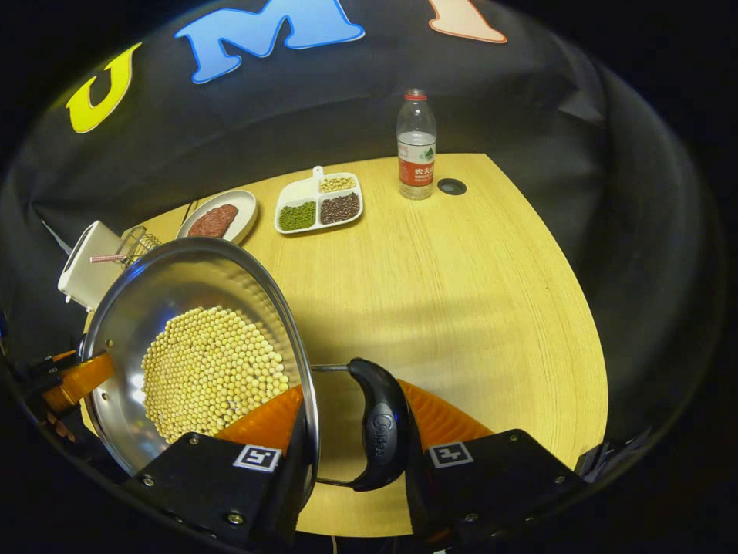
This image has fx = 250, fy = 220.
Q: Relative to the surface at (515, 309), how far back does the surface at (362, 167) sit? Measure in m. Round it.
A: Approximately 0.22 m
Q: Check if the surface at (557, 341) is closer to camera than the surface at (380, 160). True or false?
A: True
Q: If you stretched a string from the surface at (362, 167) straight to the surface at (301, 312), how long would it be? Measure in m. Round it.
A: Approximately 0.38 m
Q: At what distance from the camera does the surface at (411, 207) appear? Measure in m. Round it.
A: Approximately 0.41 m
